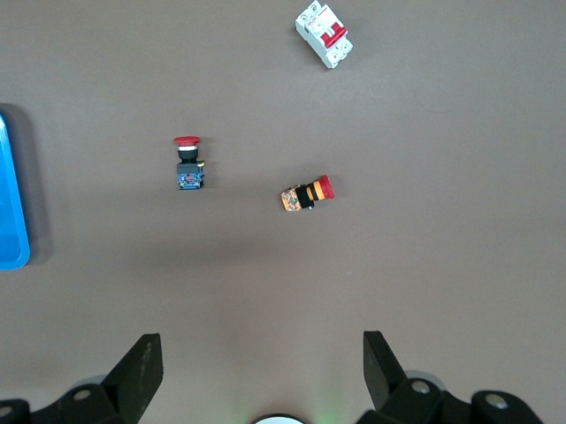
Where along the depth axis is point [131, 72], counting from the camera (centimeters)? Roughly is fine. 51 centimeters
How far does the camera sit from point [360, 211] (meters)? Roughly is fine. 0.55 meters
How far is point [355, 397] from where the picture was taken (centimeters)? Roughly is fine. 64 centimeters
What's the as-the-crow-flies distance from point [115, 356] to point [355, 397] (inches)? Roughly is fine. 18 inches
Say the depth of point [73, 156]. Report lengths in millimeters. 538 millimeters
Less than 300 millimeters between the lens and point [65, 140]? no
